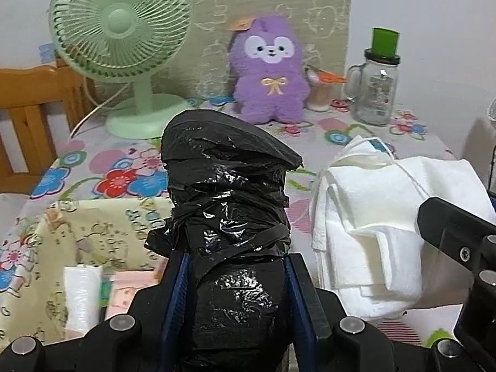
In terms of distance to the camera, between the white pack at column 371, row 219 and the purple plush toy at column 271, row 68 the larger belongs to the purple plush toy.
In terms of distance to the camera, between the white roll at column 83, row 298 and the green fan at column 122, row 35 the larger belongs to the green fan.
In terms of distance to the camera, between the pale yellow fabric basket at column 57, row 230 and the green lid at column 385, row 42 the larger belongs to the green lid.
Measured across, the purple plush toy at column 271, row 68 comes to 12.8 centimetres.
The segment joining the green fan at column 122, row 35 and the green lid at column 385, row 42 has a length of 44.8 centimetres.
